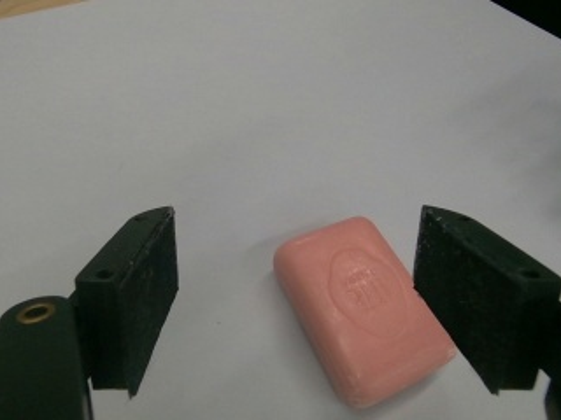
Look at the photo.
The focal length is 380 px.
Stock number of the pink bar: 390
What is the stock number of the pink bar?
The stock number of the pink bar is 390.
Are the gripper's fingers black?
Yes, the gripper's fingers are black.
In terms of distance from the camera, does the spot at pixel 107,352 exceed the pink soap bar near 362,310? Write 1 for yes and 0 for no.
0
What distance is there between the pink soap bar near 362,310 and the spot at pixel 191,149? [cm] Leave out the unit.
14.3
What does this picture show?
A pink bar of soap lies on a white surface between the two black fingers of a gripper.
